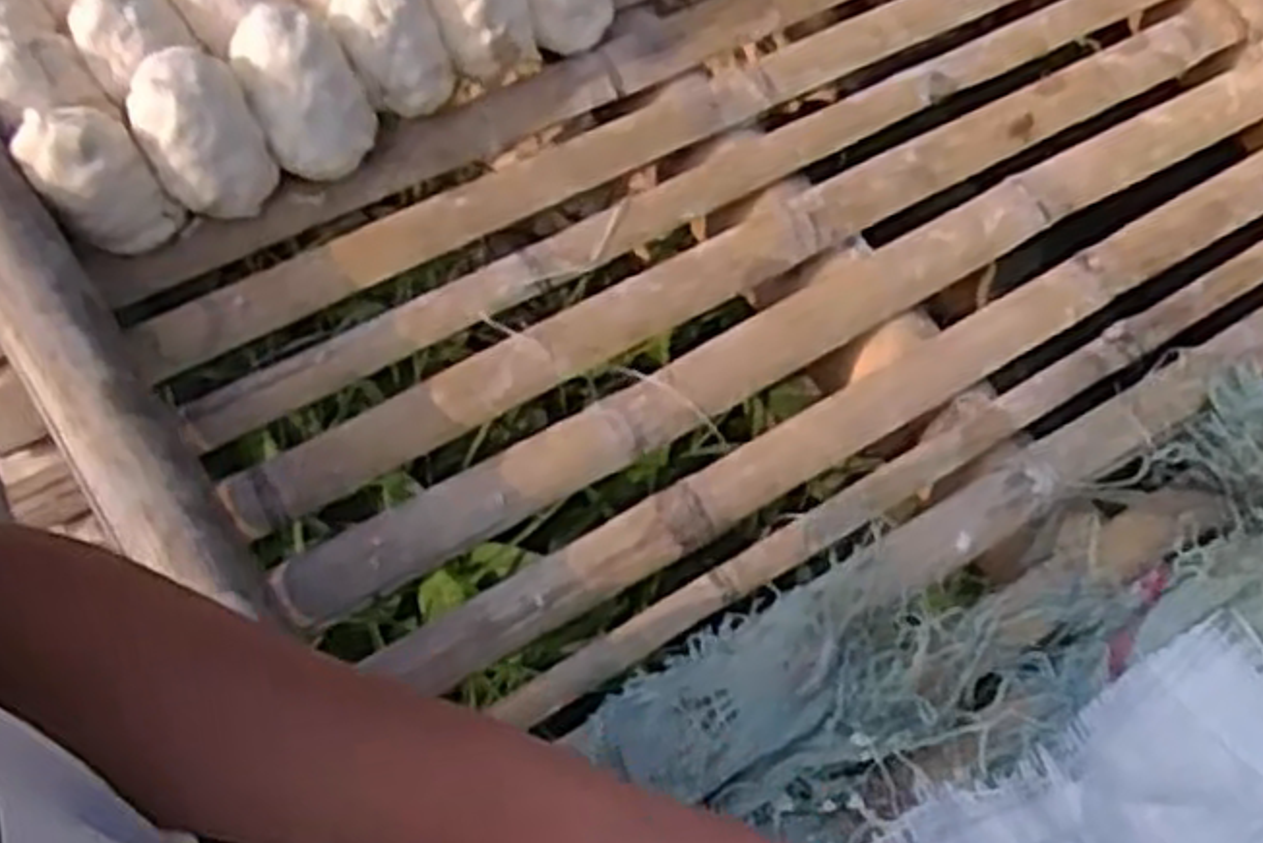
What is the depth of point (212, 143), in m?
0.75
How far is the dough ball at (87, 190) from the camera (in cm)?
76.4
